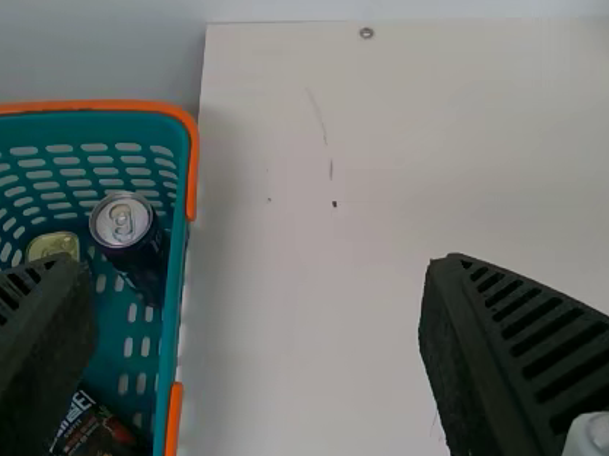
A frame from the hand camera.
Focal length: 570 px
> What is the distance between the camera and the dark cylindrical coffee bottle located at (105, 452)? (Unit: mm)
About 481mm from the camera.
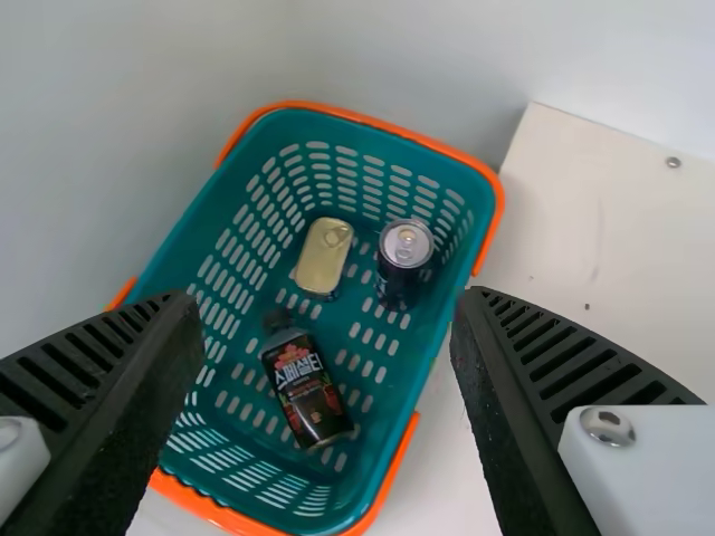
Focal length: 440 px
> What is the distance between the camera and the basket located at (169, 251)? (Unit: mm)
About 390mm from the camera.
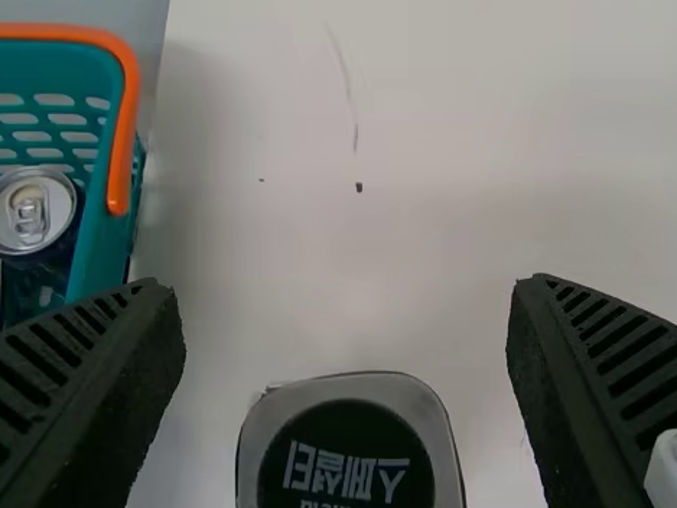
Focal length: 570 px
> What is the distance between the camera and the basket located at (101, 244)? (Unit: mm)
About 267mm from the camera.
